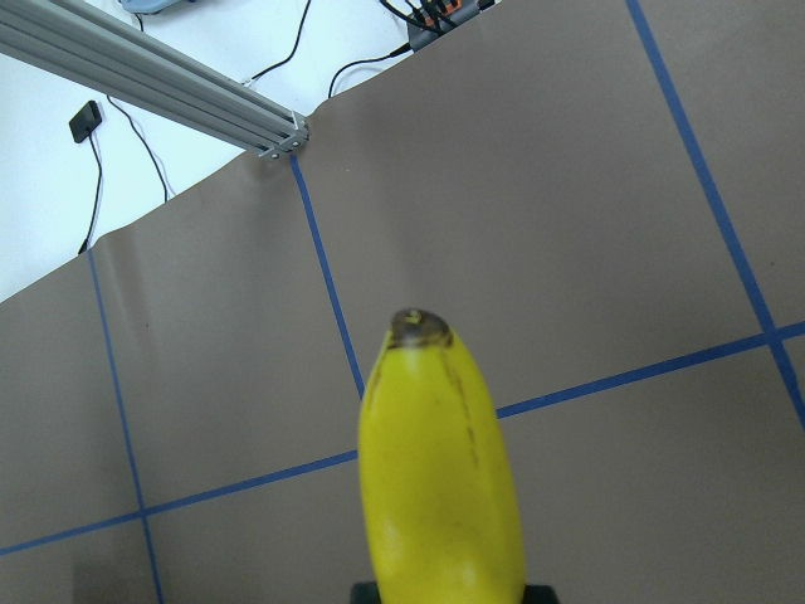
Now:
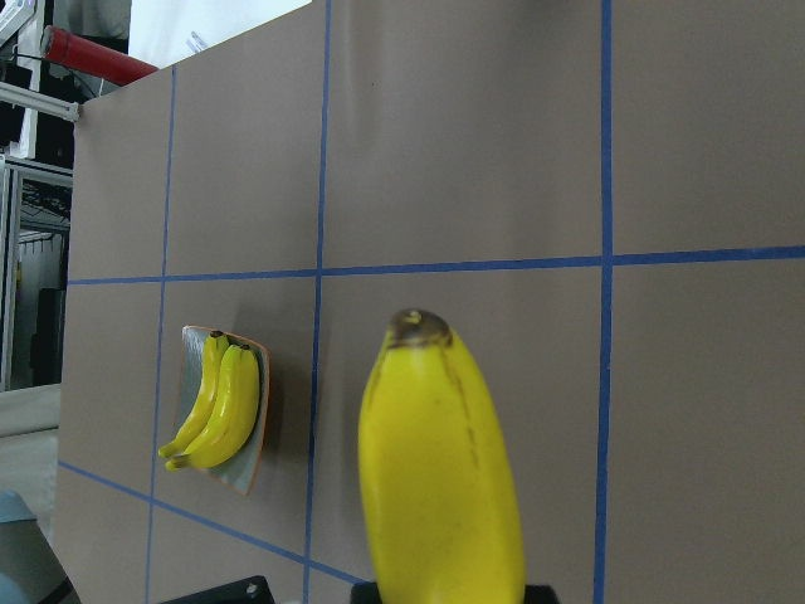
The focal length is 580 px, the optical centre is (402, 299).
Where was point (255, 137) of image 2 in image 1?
[52, 392]
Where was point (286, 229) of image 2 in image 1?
[102, 477]
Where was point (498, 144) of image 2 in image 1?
[266, 361]
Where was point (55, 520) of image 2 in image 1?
out of view
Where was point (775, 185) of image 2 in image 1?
[475, 359]
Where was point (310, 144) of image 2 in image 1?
[105, 389]
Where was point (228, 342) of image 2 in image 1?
out of view
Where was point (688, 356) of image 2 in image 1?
hidden
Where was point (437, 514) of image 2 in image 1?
moved
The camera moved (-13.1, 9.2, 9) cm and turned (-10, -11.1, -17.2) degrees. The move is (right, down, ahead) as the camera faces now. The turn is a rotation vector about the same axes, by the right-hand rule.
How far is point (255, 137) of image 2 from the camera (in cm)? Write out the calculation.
Same point in image 1: (52, 392)
Lens distortion: small
Corrected for the turn = (52, 392) rotated by (10, 11.1, 17.2) degrees = (193, 205)
Parallax in y = 205 - 137 = 68 px
Pixels from centre = 205 - 299 = -94 px
Depth = (focal length * move down - pixels from centre * move ahead) / parallax = (580 * 9.2 - (-94) * 9) / 68 = (5336 - (-846)) / 68 = 6182 / 68 = 90.9 cm
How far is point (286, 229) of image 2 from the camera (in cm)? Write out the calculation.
Same point in image 1: (102, 477)
Lens distortion: small
Corrected for the turn = (102, 477) rotated by (10, 11.1, 17.2) degrees = (217, 292)
Parallax in x = 217 - 286 = -69 px
Pixels from centre = 217 - 402 = -185 px
Depth = (focal length * move right - pixels from centre * move ahead) / parallax = (580 * (-13.1) - (-185) * 9) / (-69) = (-7598 - (-1665)) / (-69) = -5933 / (-69) = 86.0 cm
